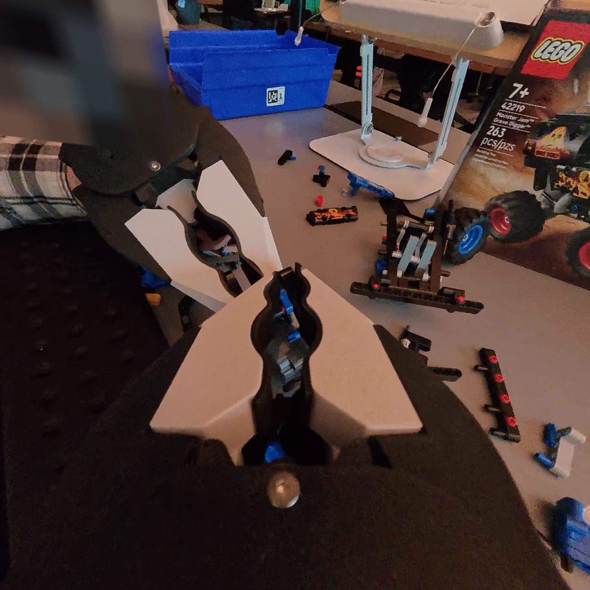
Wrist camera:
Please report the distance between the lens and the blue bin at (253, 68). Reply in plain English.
The blue bin at (253, 68) has a depth from the camera of 500 millimeters.

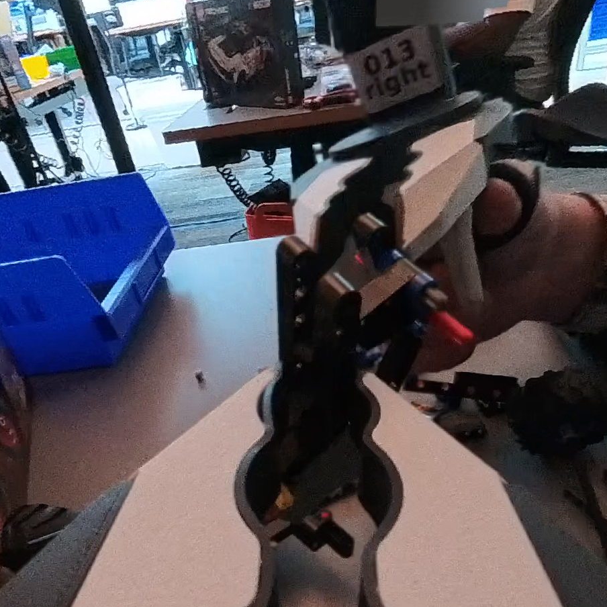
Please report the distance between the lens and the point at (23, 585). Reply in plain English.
The point at (23, 585) has a depth from the camera of 69 millimeters.

